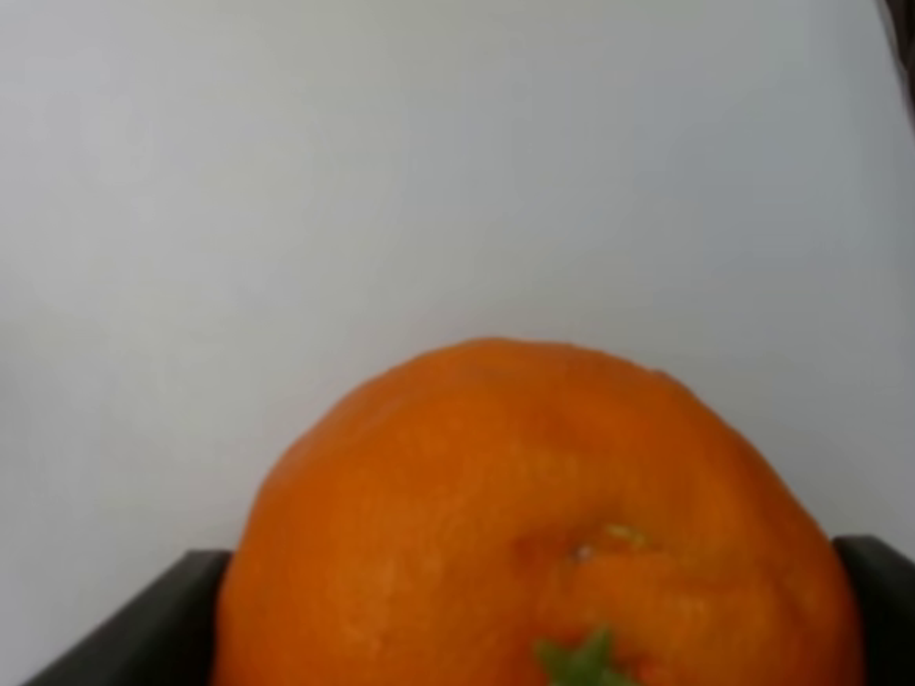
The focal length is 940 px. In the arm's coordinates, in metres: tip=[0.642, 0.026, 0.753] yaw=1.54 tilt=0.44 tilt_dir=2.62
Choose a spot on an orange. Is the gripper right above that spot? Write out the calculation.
Orange: pixel (534, 536)
Spot straight below the gripper: (536, 596)
Error right in the image ≈ -0.007 m
Error up in the image ≈ 0.013 m
Image right, in the arm's axes = (cos(yaw), sin(yaw)) = (cos(1.54), sin(1.54)) = (0.031, 1.000)
Image up, in the arm's axes = (-sin(yaw), cos(yaw)) = (-1.000, 0.031)
Move = error right * image right + error up * image up = -0.007 * (0.031, 1.000) + 0.013 * (-1.000, 0.031) = (-0.013, -0.007) m
Target = tip + move = (0.642, 0.026) + (-0.013, -0.007) = (0.629, 0.019) m
Distance to move = sqrt((-0.013)^2 + (-0.007)^2) = 0.015 m
Lined up (within 0.02 m)? 0.015 < 0.02, so yes
